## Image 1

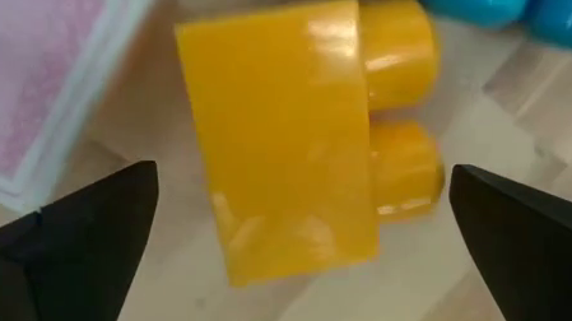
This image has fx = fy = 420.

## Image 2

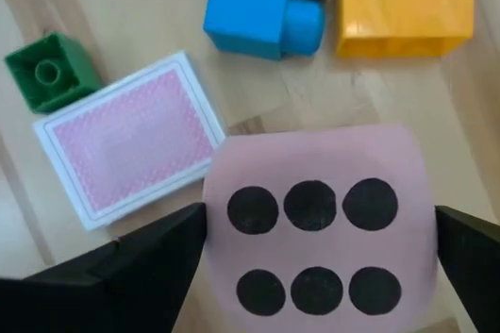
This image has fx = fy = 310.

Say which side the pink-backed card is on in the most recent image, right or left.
Left.
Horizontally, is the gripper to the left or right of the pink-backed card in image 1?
Right.
